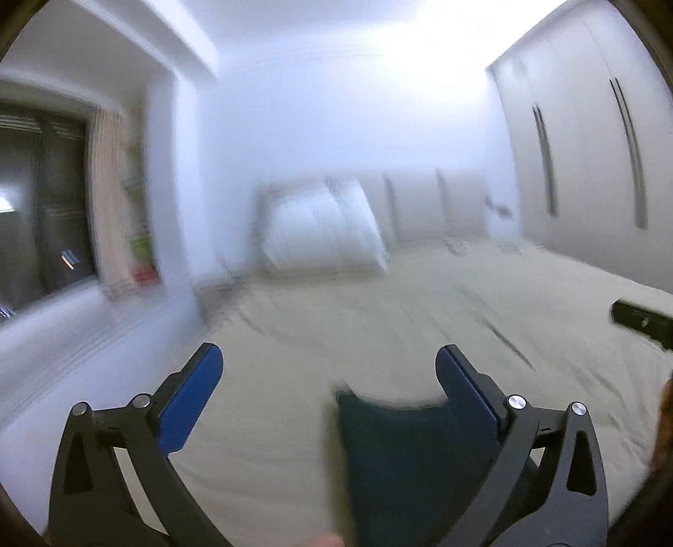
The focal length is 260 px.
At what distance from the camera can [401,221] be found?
1.797m

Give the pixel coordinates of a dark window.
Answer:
[42, 201]

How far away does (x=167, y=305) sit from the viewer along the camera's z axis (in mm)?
1344

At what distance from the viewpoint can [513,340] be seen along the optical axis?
469mm

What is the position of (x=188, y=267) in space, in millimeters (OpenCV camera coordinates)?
(-1028, -37, 1690)

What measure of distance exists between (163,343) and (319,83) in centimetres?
220.2

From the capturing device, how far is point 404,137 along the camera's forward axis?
1.833 metres

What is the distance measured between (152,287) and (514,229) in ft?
10.605

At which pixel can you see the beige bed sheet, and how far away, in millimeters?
(378,320), 711 millimeters

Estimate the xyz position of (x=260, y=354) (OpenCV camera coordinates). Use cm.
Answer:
(-17.1, 19.8, 59.7)

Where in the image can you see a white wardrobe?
(589, 147)

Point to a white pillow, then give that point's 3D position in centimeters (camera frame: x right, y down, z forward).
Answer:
(324, 227), at (-2.8, -20.6, 119.1)

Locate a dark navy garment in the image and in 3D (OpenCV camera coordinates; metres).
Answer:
(404, 458), at (0.092, 0.231, 0.253)

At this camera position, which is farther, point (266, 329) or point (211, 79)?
point (211, 79)

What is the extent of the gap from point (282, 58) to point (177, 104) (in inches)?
37.95

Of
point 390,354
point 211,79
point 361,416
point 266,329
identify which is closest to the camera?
point 361,416

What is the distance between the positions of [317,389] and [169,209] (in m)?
1.750

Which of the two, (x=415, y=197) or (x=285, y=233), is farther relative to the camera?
(x=415, y=197)

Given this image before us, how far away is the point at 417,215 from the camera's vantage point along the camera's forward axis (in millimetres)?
1791

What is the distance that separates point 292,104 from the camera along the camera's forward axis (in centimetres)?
176.3

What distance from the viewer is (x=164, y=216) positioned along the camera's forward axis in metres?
1.598

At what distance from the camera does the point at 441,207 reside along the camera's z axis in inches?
70.43
